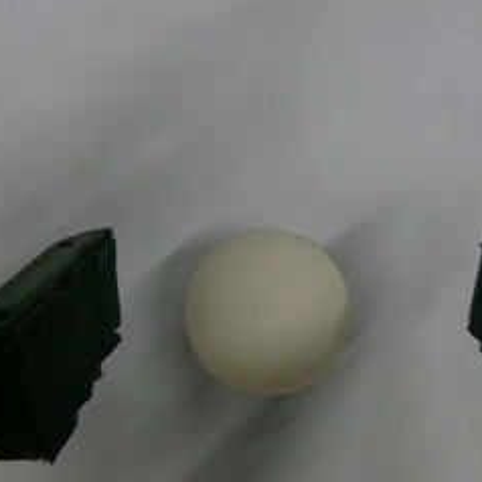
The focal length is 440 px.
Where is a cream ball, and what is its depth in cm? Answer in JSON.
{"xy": [266, 310], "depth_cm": 9.2}
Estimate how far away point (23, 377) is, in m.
0.065
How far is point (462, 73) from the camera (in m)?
0.143
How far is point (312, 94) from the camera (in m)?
0.139
